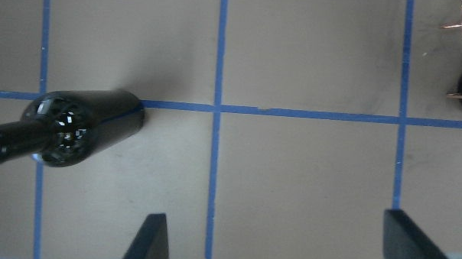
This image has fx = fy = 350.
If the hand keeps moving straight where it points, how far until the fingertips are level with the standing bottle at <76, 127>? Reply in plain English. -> Along the gripper's pointing direction, the standing bottle at <76, 127> lies ahead of the fingertips by 16 cm.
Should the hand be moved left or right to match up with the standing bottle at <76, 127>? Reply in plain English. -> Measured against the claw, the standing bottle at <76, 127> lies left.
